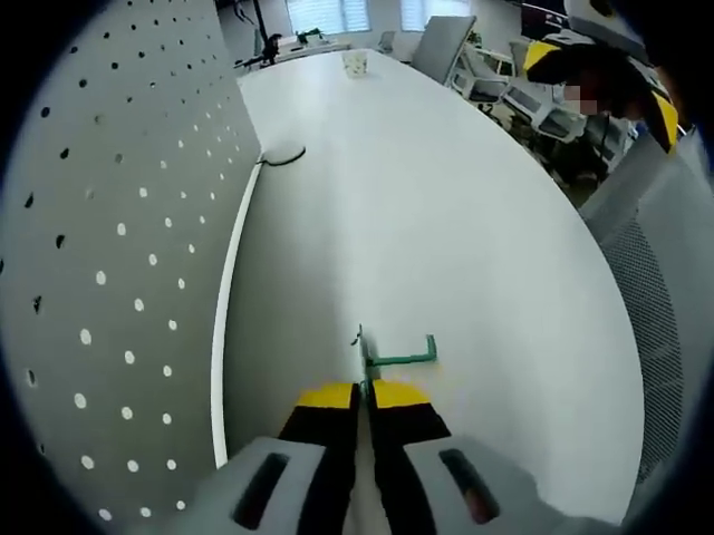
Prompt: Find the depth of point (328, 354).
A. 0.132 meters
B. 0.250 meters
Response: A.

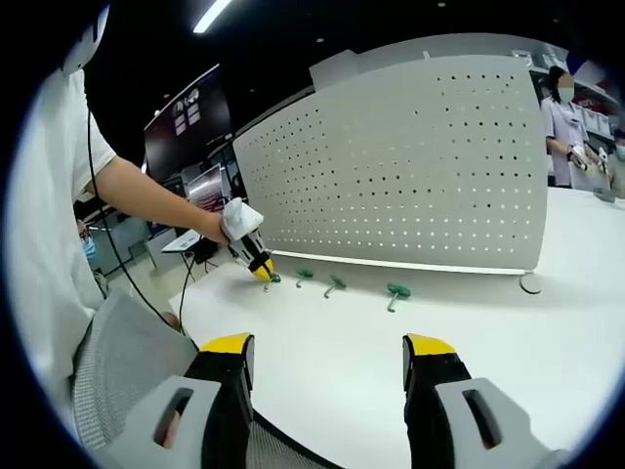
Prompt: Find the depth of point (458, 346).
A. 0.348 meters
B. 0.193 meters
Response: B.

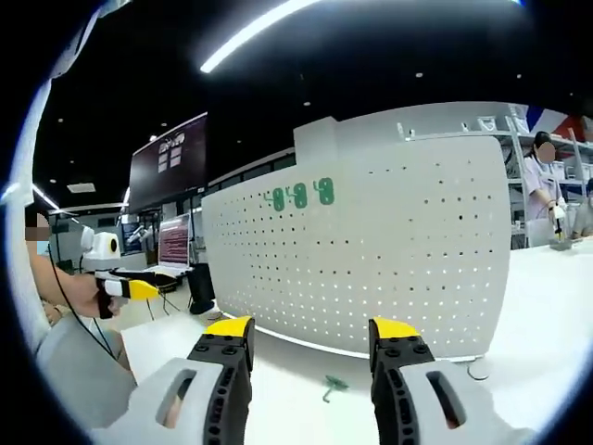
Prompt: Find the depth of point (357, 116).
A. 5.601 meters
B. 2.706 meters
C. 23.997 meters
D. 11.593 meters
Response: B.

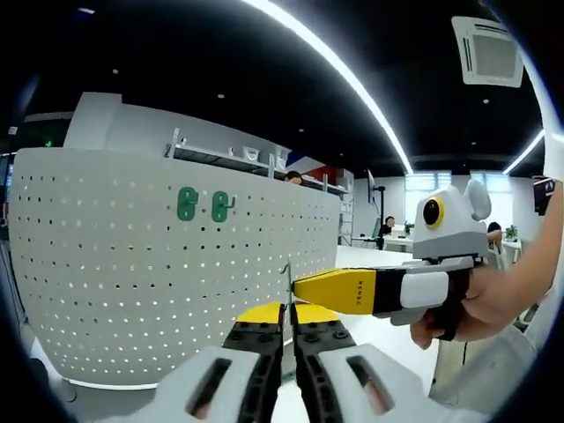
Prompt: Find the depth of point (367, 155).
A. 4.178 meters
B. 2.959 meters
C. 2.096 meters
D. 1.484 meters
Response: A.

